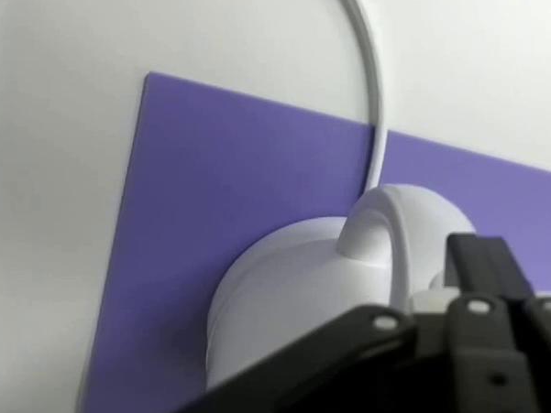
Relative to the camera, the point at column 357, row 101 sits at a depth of 0.342 m.
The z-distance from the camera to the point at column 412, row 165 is 0.353 m.
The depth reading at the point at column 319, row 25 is 0.330 m.
